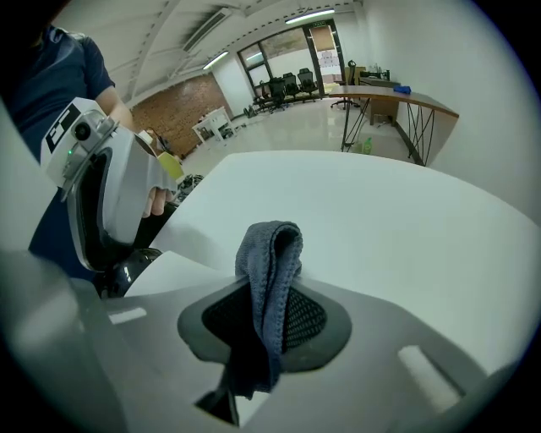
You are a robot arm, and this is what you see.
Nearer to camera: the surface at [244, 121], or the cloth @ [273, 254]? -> The cloth @ [273, 254]
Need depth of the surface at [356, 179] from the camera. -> 16.1 cm
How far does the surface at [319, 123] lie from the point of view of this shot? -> 194.2 cm
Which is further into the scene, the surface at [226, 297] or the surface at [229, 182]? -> The surface at [229, 182]
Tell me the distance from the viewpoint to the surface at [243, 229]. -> 17.1 cm
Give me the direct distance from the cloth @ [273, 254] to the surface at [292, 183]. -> 13.8 cm
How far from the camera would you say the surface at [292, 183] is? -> 19.7 cm
